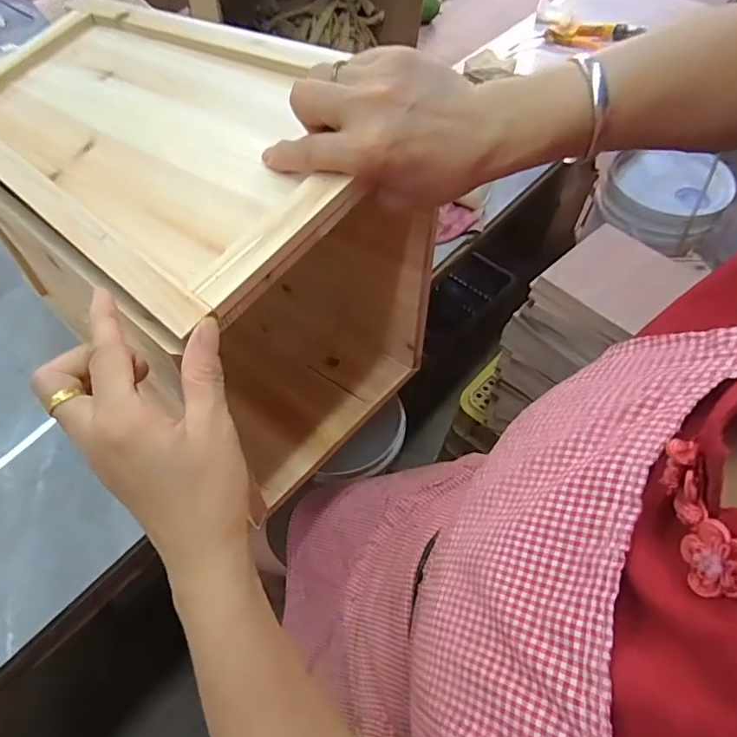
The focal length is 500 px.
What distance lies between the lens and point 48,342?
584mm

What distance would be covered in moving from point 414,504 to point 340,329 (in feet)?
0.723

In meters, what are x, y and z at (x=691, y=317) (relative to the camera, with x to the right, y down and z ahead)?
(0.169, -0.025, 0.279)

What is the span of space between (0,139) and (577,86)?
44.8 cm

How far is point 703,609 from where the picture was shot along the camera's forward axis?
16.3 cm

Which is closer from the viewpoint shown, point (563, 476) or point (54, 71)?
point (563, 476)

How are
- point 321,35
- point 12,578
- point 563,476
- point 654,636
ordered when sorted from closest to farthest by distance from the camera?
point 654,636, point 563,476, point 12,578, point 321,35

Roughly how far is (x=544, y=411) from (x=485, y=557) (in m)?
0.093

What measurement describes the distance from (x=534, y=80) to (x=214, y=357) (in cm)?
26.0

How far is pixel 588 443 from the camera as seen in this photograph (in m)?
0.236

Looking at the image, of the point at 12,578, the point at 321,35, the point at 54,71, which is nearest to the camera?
the point at 12,578

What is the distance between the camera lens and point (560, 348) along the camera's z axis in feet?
2.571

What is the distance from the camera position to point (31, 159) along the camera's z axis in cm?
40.2

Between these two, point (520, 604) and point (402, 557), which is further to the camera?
point (402, 557)

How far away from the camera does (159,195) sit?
0.366m

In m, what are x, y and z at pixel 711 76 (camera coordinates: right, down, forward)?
(0.197, -0.166, 0.322)

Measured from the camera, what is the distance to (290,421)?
1.723 feet

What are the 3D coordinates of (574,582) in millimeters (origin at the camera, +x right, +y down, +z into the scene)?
(83, 88, 200)

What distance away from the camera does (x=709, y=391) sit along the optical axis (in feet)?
0.708

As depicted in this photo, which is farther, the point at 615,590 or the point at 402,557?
the point at 402,557

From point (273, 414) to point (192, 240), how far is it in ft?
0.799

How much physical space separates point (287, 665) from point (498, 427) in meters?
0.790

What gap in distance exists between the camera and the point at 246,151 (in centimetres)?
37.5
